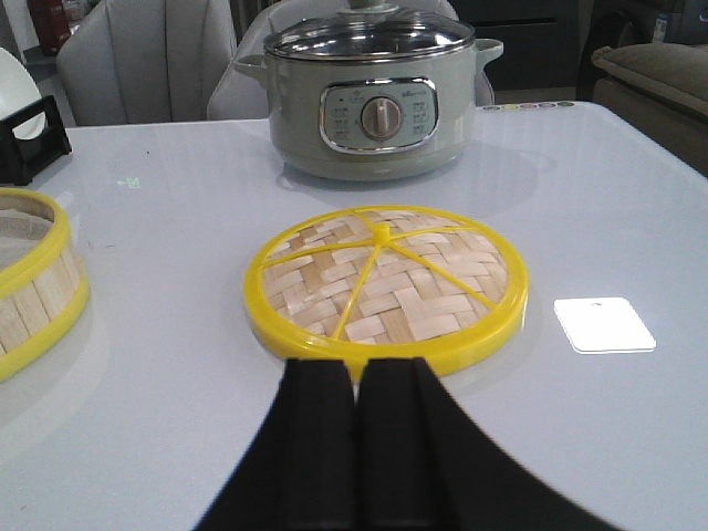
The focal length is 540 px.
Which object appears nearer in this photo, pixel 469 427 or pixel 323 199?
pixel 469 427

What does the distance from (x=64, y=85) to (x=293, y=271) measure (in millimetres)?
1271

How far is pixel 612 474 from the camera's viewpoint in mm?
282

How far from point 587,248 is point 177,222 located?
1.287 feet

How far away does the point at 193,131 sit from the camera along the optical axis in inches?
32.19

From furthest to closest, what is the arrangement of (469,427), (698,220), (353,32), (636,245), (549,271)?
(353,32)
(698,220)
(636,245)
(549,271)
(469,427)

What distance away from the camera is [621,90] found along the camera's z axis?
1504mm

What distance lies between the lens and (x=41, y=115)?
711 millimetres

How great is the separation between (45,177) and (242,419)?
1.694 ft

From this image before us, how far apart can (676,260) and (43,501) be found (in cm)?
47.6

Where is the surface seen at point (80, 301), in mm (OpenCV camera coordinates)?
(-208, 37, 422)

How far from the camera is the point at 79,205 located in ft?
1.99

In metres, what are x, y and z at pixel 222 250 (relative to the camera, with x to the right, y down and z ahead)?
(-0.118, -0.002, 0.503)

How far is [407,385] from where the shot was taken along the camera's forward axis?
0.338 ft

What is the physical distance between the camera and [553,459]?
0.29 metres

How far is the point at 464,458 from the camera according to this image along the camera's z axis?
7.7 centimetres

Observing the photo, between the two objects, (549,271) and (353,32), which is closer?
(549,271)

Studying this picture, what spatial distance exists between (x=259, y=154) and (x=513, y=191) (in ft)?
1.08

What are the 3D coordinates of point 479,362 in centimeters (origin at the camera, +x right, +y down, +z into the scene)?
(8.5, 7.2, 35.8)

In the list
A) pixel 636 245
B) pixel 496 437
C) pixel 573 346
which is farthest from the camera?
pixel 636 245

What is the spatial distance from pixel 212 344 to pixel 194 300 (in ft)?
0.20

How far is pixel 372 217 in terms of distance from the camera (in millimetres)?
475

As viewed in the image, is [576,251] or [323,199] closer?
[576,251]
